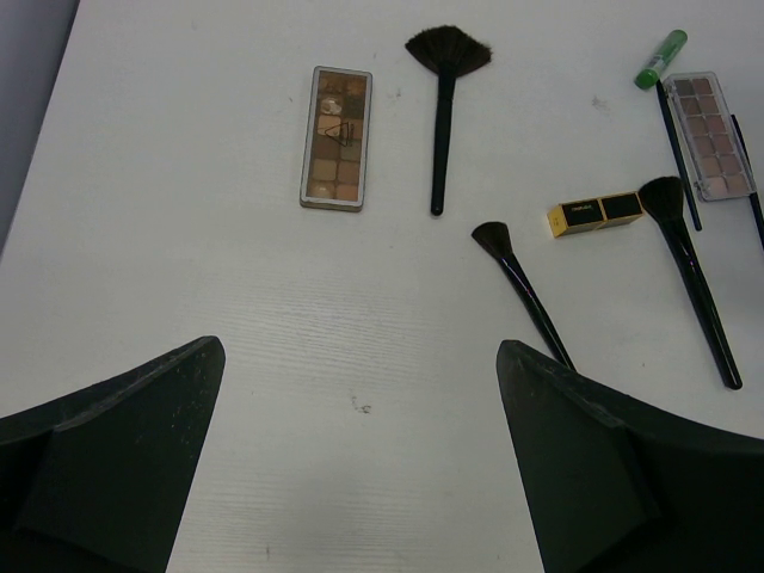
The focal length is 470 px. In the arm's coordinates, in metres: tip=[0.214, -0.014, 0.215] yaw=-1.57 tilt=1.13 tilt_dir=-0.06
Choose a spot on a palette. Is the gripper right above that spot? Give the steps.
Palette: pixel (340, 92)
Where the gripper would land: (336, 384)
Offset right in the picture ≈ -0.002 m
Offset up in the picture ≈ 0.248 m
Picture right, in the arm's axes = (cos(yaw), sin(yaw)) = (cos(-1.57), sin(-1.57)) = (0.001, -1.000)
Picture up, in the arm's axes = (-sin(yaw), cos(yaw)) = (1.000, 0.001)
Move = offset right × picture right + offset up × picture up = -0.002 × (0.001, -1.000) + 0.248 × (1.000, 0.001) = (0.248, 0.002) m
Target = tip + move = (0.214, -0.014) + (0.248, 0.002) = (0.462, -0.012) m
Distance to move = √(0.248² + 0.002²) = 0.248 m
Lined up (within 0.02 m)? 0.248 ≥ 0.02, so no
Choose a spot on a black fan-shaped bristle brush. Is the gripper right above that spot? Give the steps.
Black fan-shaped bristle brush: pixel (444, 48)
Where the gripper would land: (336, 384)
Offset right in the picture ≈ 0.091 m
Offset up in the picture ≈ 0.301 m
Picture right, in the arm's axes = (cos(yaw), sin(yaw)) = (cos(-1.57), sin(-1.57)) = (0.001, -1.000)
Picture up, in the arm's axes = (-sin(yaw), cos(yaw)) = (1.000, 0.001)
Move = offset right × picture right + offset up × picture up = 0.091 × (0.001, -1.000) + 0.301 × (1.000, 0.001) = (0.301, -0.091) m
Target = tip + move = (0.214, -0.014) + (0.301, -0.091) = (0.515, -0.105) m
Distance to move = √(0.301² + (-0.091)²) = 0.314 m
Lined up (within 0.02 m)? 0.314 ≥ 0.02, so no
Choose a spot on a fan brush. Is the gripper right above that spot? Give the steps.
Fan brush: pixel (492, 235)
Where the gripper would land: (336, 384)
Offset right in the picture ≈ 0.124 m
Offset up in the picture ≈ 0.120 m
Picture right, in the arm's axes = (cos(yaw), sin(yaw)) = (cos(-1.57), sin(-1.57)) = (0.001, -1.000)
Picture up, in the arm's axes = (-sin(yaw), cos(yaw)) = (1.000, 0.001)
Move = offset right × picture right + offset up × picture up = 0.124 × (0.001, -1.000) + 0.120 × (1.000, 0.001) = (0.120, -0.124) m
Target = tip + move = (0.214, -0.014) + (0.120, -0.124) = (0.334, -0.138) m
Distance to move = √(0.120² + (-0.124)²) = 0.173 m
Lined up (within 0.02 m)? 0.173 ≥ 0.02, so no
